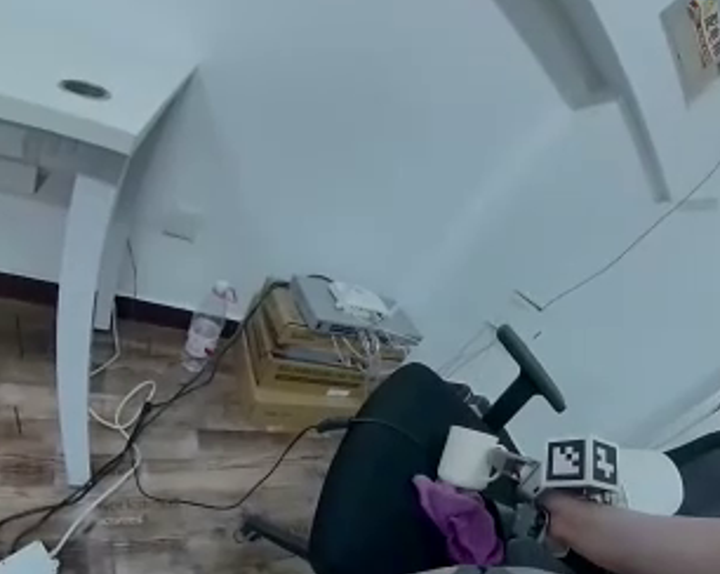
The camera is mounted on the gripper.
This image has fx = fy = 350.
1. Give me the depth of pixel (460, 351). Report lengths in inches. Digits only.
61.4
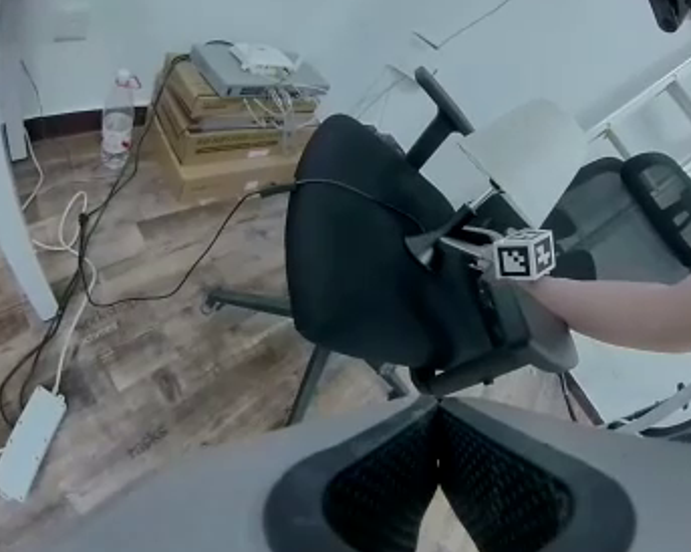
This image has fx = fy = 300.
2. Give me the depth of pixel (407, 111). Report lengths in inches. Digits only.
59.1
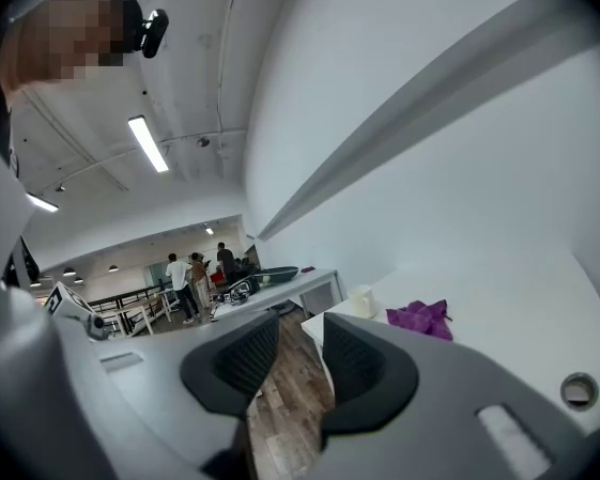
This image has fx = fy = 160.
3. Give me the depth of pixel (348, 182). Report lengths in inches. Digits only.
38.2
